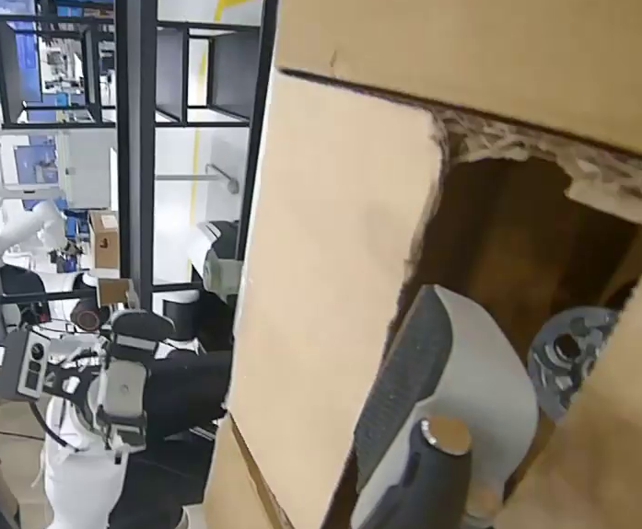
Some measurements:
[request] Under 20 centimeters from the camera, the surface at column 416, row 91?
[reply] yes
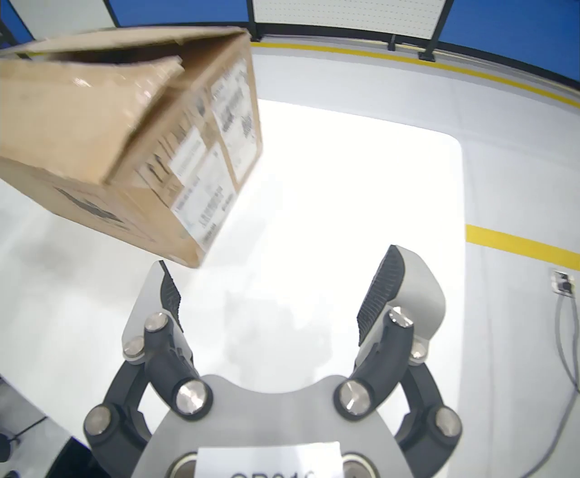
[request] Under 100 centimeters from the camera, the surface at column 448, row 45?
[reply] no
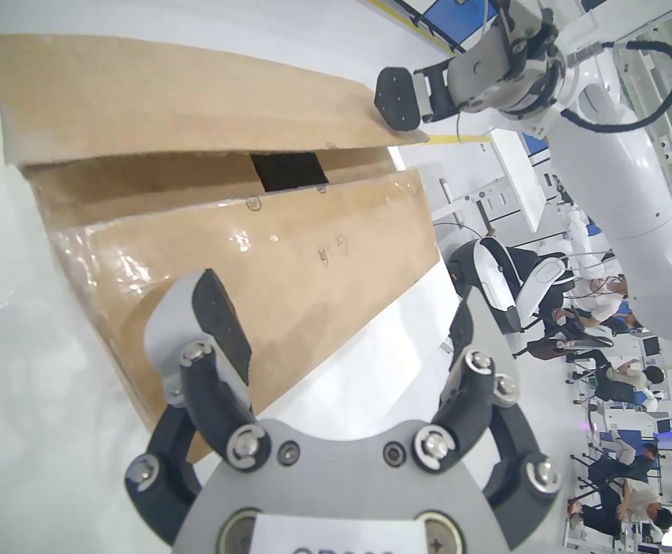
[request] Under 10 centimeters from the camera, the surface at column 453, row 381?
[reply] yes
